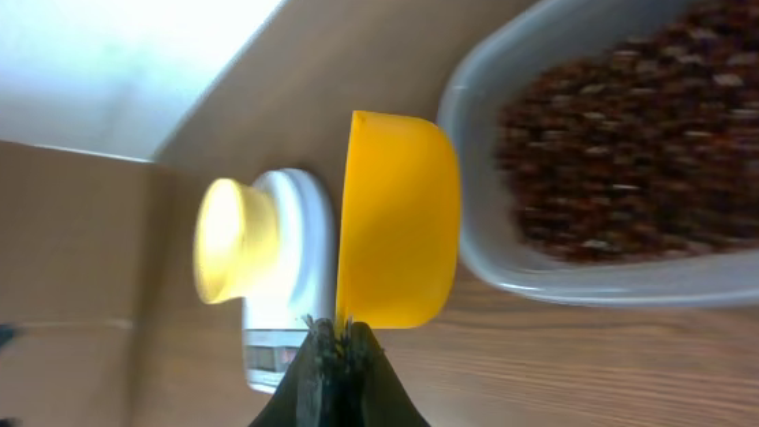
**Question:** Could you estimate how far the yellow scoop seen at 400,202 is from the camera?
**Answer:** That's 11.2 centimetres.

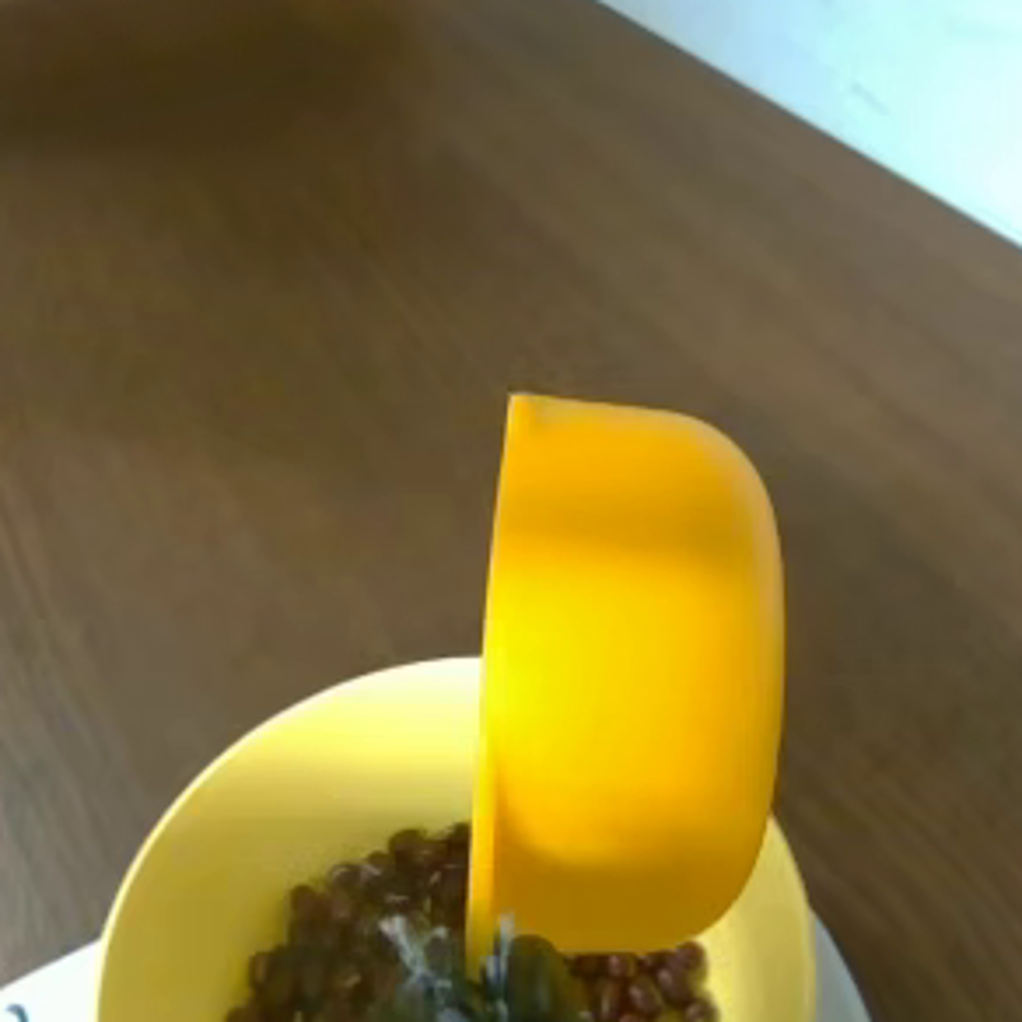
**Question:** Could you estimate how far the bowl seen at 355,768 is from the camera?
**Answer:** That's 23.6 centimetres.

